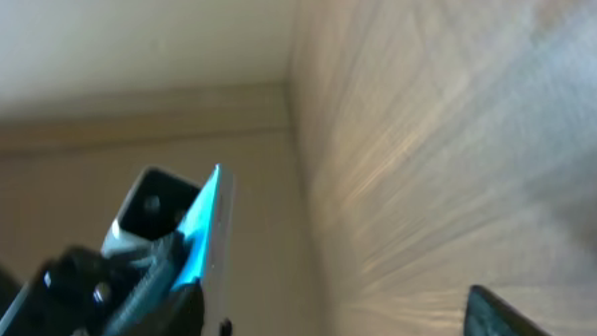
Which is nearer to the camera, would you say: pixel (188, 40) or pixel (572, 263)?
pixel (572, 263)
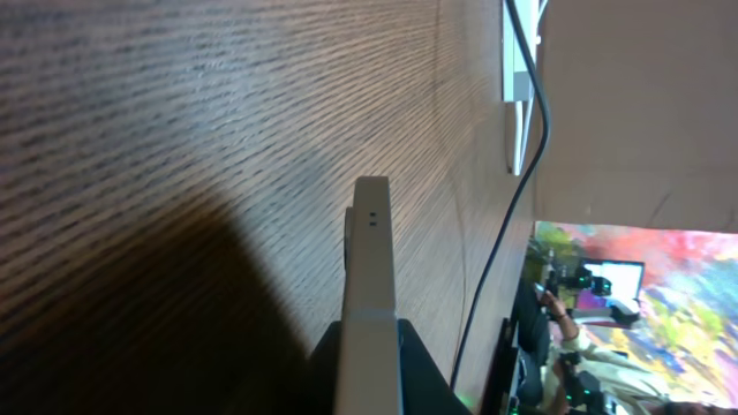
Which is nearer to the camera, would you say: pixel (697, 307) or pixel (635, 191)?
pixel (635, 191)
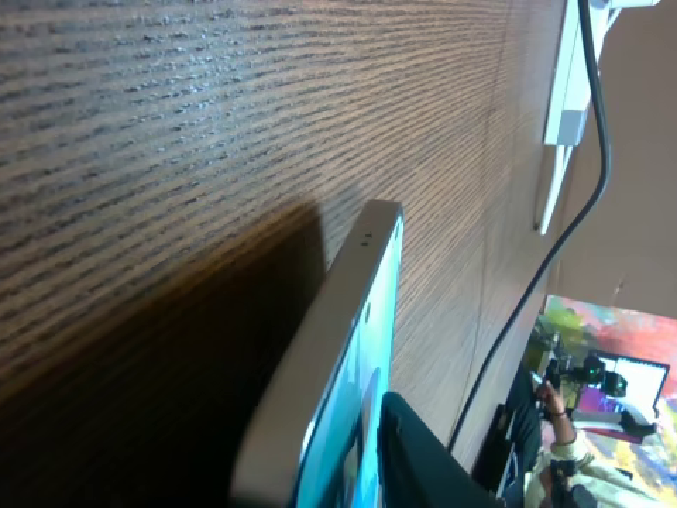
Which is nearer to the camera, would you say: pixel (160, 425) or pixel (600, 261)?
pixel (160, 425)
